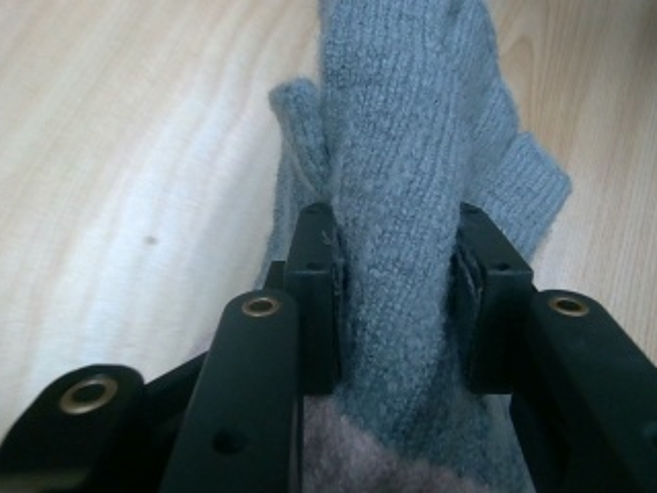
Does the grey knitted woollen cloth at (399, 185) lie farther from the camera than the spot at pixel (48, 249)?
no
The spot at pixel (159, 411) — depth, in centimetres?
Close to 6.7 centimetres.
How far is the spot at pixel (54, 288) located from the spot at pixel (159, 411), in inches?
~5.4 inches
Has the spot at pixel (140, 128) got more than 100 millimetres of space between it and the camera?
yes
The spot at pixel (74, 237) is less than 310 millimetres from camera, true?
yes
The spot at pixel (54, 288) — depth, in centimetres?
It's roughly 17.7 centimetres from the lens.
